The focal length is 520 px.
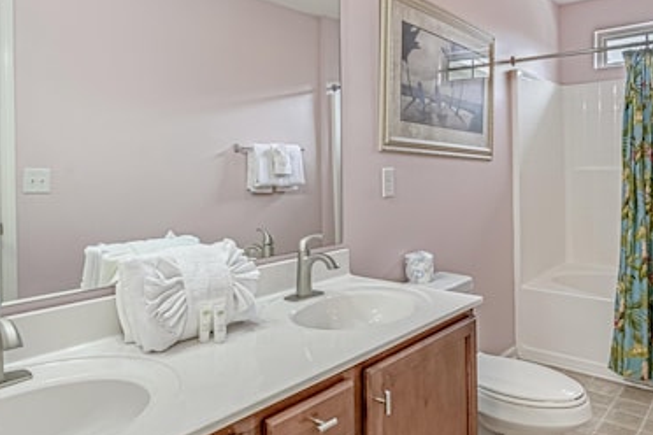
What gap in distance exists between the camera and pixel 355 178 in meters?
2.03

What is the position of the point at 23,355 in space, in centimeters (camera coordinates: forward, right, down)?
(114, -65, 29)

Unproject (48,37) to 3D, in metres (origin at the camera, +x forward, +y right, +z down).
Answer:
(1.17, -0.65, -0.42)

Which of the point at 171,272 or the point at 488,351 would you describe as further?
the point at 488,351

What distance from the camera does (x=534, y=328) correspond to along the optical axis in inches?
129

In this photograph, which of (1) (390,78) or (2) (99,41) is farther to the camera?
(1) (390,78)

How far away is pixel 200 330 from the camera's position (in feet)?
4.18

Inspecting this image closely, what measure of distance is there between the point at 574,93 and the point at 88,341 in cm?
365

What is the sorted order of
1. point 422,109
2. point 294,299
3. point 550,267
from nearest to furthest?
point 294,299
point 422,109
point 550,267

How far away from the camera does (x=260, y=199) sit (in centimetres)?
172

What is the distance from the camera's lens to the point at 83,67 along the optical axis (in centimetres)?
124

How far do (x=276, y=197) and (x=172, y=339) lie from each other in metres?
0.67

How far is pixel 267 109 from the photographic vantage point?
5.64ft

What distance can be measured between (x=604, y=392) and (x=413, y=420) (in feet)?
6.44

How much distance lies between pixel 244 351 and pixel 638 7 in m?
3.65

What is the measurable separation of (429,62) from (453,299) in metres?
1.19

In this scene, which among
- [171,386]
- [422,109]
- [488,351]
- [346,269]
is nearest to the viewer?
[171,386]

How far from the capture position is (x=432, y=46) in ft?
7.85

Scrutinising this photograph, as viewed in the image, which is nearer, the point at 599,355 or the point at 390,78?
the point at 390,78

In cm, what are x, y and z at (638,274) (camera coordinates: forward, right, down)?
(283, 163, 29)

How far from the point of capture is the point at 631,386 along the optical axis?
117 inches

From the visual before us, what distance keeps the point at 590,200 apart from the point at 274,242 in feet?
9.50

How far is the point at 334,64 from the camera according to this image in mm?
1909
